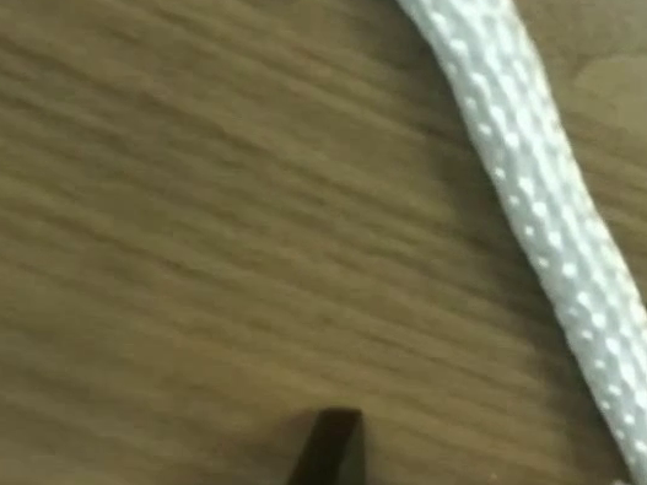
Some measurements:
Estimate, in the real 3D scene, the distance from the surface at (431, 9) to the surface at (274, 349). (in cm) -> About 5.9 cm
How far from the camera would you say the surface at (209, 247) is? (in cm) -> About 14.6 cm
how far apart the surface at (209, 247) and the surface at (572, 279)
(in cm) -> About 5.8 cm
